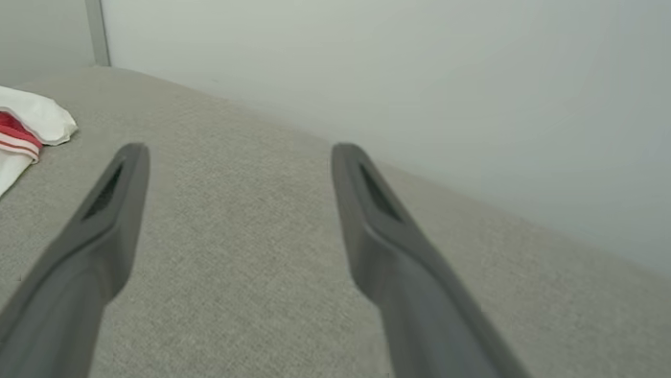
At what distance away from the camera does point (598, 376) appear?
294 millimetres

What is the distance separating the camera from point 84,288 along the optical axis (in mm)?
72

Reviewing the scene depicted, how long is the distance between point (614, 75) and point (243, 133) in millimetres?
346

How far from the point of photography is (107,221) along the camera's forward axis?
0.263 ft

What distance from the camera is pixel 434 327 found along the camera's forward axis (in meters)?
0.07

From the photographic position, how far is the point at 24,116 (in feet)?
1.22

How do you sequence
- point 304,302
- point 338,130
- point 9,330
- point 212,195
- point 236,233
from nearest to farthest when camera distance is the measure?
point 9,330 → point 304,302 → point 236,233 → point 212,195 → point 338,130

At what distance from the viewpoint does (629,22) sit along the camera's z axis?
449 millimetres

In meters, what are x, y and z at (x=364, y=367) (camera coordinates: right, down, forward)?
(0.014, 0.093, 0.268)

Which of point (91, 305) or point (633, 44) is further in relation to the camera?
point (633, 44)

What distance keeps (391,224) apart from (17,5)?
0.81 meters

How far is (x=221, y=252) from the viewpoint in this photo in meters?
0.32

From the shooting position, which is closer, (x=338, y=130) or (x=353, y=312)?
(x=353, y=312)

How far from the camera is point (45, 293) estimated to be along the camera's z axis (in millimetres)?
66

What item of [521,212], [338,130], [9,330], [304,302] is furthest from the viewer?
[338,130]

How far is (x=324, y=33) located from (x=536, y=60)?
0.24 m

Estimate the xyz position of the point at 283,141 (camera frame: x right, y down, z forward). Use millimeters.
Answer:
(-51, -47, 465)

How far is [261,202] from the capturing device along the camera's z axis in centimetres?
36.6

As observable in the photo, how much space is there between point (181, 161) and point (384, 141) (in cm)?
30.0

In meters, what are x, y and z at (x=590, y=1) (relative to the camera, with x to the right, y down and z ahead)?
(0.226, -0.169, 0.453)

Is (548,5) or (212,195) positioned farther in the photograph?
(548,5)

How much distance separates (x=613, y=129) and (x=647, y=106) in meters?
0.03

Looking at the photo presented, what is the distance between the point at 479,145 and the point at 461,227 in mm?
203
